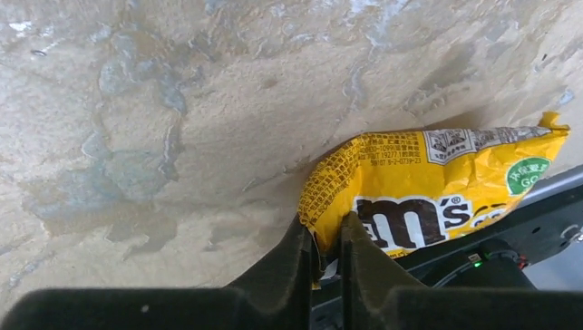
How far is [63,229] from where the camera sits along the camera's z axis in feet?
0.422

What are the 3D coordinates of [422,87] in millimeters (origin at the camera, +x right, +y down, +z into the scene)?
(46, -27, 135)

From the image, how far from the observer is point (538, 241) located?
24.4cm

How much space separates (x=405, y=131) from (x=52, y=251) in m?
0.128

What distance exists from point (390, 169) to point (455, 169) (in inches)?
0.86

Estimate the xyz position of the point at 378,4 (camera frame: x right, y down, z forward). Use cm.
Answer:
(2.4, -4.4, 10.9)

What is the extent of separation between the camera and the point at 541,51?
0.461ft

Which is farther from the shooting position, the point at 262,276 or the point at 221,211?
the point at 221,211

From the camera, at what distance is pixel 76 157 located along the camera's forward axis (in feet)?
0.371

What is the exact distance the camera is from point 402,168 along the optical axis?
0.437 feet

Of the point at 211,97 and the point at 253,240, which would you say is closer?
the point at 211,97

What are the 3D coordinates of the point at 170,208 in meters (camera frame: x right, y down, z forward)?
(-0.041, 0.015, 0.137)

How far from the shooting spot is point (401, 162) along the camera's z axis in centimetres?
13.3

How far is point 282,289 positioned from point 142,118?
63 mm

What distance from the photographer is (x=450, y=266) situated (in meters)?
0.207

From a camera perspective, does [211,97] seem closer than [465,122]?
Yes

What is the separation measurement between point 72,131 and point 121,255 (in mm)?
55

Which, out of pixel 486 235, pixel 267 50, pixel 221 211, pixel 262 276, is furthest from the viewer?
pixel 486 235

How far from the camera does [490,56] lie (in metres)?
0.135

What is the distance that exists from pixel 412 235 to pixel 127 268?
107 millimetres

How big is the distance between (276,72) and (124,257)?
8.7cm

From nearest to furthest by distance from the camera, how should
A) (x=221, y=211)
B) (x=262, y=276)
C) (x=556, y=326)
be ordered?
(x=556, y=326), (x=262, y=276), (x=221, y=211)

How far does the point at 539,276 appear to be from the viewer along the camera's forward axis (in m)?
0.326
